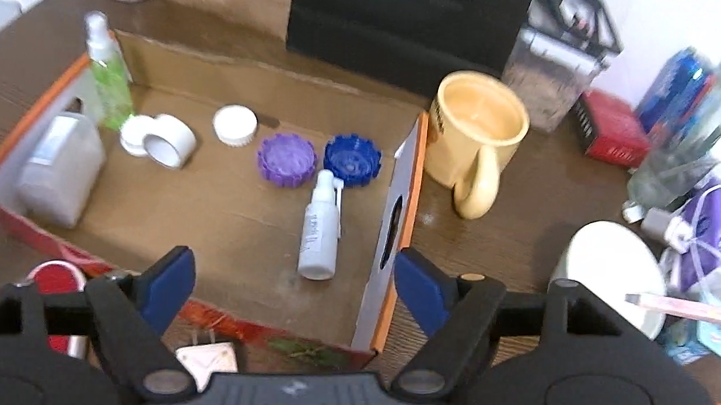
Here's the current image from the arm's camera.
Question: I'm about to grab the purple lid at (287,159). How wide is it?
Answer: 2.1 inches.

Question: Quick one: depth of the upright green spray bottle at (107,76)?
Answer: 14.7 inches.

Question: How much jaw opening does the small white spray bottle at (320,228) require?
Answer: 1.2 inches.

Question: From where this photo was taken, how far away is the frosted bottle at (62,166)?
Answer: 12.7 inches.

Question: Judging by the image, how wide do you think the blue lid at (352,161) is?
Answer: 2.2 inches.

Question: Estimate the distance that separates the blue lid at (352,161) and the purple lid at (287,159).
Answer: 2.4 inches.

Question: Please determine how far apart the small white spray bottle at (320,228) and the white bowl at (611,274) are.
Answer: 10.6 inches.

